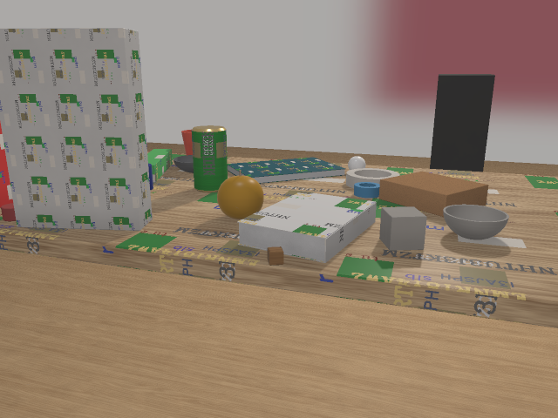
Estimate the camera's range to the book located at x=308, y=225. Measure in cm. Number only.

63.4

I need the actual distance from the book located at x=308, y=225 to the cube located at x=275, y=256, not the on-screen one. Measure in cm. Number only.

7.5

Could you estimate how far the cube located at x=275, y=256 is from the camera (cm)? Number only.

58.5

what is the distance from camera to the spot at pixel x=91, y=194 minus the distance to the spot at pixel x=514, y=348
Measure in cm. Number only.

-90.3

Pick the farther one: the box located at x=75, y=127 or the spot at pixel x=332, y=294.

box located at x=75, y=127

